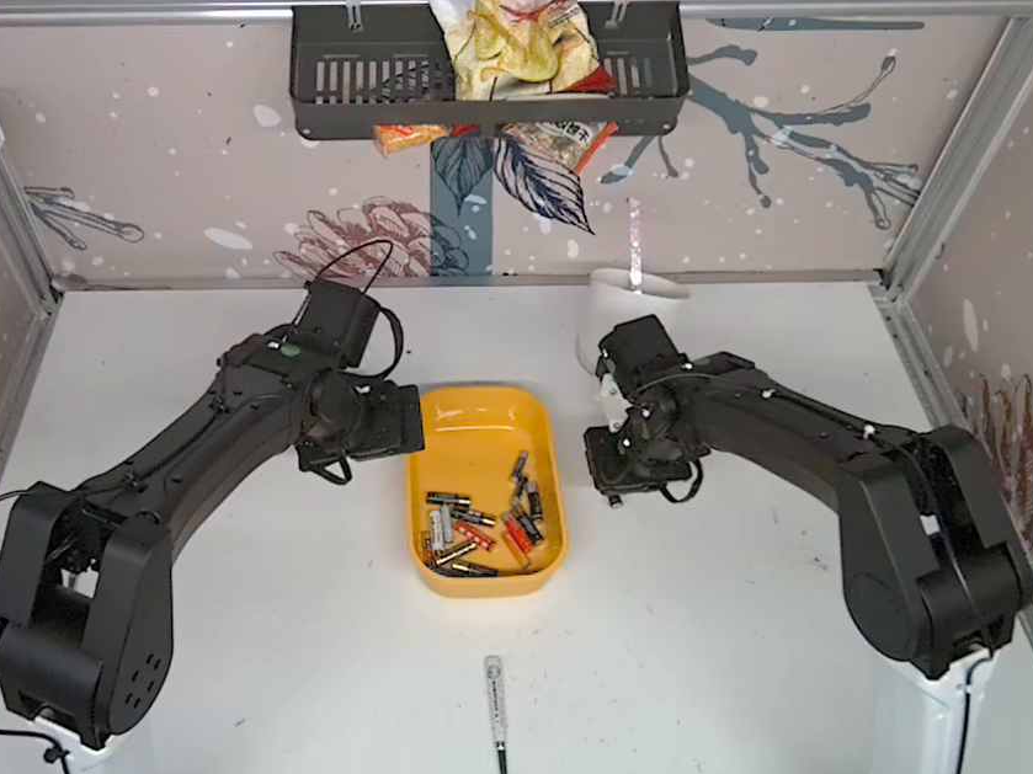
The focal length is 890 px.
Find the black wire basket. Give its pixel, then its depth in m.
(351, 78), 1.084 m
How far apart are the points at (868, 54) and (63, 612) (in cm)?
104.0
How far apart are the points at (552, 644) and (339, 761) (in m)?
0.237
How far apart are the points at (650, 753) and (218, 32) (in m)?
0.885
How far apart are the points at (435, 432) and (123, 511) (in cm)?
55.5
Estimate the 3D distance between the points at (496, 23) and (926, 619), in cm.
62.5
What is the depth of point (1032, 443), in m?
1.015
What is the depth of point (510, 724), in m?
0.854
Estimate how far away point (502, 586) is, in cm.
93.5
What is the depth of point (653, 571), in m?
0.957
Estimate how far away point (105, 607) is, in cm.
48.9
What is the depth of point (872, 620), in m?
0.565
